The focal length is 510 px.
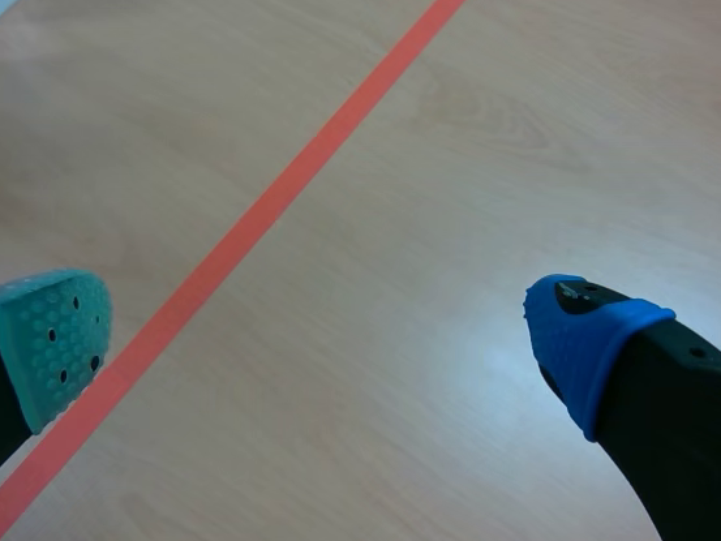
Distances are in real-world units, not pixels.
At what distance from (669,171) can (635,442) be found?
0.34 m

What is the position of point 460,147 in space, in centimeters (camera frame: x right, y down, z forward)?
(7.1, -8.7, 36.3)

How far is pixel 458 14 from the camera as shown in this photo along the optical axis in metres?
0.42

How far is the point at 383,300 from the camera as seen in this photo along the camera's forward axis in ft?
1.04

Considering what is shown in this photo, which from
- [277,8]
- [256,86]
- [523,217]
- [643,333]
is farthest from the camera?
[277,8]

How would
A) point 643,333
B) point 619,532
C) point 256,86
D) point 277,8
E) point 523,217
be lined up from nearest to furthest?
1. point 643,333
2. point 619,532
3. point 523,217
4. point 256,86
5. point 277,8

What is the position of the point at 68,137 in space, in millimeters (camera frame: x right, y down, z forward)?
(-213, -97, 373)

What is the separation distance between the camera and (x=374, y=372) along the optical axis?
11.73 inches

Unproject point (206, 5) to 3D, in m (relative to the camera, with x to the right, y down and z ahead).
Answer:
(-0.128, -0.221, 0.428)

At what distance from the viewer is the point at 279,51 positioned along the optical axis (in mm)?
404

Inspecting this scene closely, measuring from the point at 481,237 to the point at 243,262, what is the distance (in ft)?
0.51

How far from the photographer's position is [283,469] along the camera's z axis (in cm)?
27.6

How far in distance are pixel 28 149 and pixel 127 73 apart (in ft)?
0.30

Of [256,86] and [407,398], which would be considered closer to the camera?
[407,398]

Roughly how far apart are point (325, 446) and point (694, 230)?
0.906ft

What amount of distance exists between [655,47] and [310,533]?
1.412 feet

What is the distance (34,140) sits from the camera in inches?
14.67

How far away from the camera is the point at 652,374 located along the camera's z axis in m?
0.08

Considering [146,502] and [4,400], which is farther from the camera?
[146,502]

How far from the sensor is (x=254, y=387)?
0.969 feet

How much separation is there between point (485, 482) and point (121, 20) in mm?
443

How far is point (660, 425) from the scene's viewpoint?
0.07m
